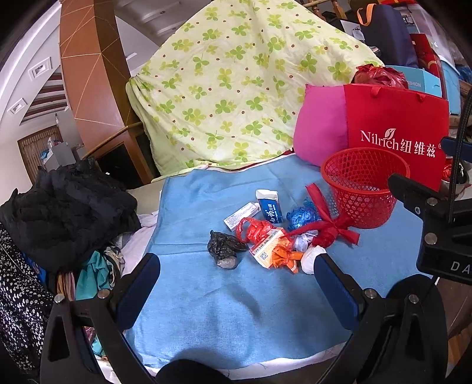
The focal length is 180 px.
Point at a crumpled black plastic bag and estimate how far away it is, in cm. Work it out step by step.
Location: (223, 248)
Endpoints: (209, 240), (237, 258)
Apparent span = sqrt((237 - 209)**2 + (258 - 240)**2) = 33 px
Actual span ~ 8.2 cm
Distance from the camera = focal length * actual span / apparent span = 180 * 8.2 / 33 = 44.7 cm
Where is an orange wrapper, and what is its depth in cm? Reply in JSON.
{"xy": [284, 257], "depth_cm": 34.3}
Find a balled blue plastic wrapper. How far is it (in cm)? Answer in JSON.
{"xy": [302, 215], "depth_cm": 39.9}
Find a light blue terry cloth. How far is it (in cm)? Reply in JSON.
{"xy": [206, 295], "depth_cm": 36.2}
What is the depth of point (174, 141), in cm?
107.7
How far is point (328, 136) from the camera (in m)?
0.552
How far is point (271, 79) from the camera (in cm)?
86.5
